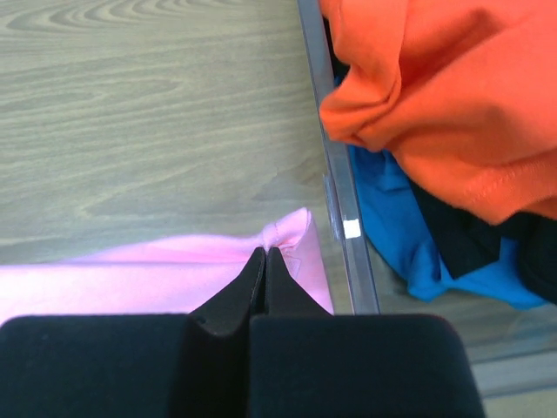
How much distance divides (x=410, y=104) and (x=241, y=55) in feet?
0.617

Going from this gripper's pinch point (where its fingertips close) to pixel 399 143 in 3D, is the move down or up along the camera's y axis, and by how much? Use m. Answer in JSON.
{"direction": "up", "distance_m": 0.056}

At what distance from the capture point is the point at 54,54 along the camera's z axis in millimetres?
288

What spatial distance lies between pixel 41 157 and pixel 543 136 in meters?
0.327

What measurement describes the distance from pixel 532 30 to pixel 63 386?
159 mm

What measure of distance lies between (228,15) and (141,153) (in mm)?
142

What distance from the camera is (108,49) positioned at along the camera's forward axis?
11.40 inches

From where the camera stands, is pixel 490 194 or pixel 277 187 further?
pixel 277 187

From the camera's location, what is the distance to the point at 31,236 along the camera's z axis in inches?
10.47

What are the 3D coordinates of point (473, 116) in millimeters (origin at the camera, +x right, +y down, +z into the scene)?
(78, -38, 137)

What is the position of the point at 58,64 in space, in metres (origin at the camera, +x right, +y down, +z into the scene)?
(-0.187, -0.124, 0.287)

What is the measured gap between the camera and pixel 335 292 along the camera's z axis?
0.266 metres

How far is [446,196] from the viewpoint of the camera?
0.610ft

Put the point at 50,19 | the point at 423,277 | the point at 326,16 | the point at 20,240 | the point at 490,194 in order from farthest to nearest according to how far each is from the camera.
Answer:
the point at 50,19, the point at 20,240, the point at 423,277, the point at 326,16, the point at 490,194

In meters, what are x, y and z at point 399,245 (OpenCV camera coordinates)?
(0.089, 0.025, 0.259)

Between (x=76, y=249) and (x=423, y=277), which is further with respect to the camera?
(x=76, y=249)

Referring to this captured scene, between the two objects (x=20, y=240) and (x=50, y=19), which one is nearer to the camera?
(x=20, y=240)

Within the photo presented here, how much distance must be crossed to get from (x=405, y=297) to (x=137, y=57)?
29.6 centimetres

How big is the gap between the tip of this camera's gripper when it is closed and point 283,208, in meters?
0.127

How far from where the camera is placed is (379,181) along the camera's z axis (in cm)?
24.4

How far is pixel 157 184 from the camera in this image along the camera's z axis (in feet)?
0.899

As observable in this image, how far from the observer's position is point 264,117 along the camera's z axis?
0.933ft

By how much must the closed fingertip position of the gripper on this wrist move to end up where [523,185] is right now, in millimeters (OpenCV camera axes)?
(120, -31, 12)

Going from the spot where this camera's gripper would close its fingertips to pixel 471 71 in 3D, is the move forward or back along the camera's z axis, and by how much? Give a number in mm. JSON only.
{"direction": "back", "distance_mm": 19}

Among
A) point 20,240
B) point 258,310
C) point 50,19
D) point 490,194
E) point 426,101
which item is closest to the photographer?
point 258,310

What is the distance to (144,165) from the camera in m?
0.276

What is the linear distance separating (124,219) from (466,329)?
28.0cm
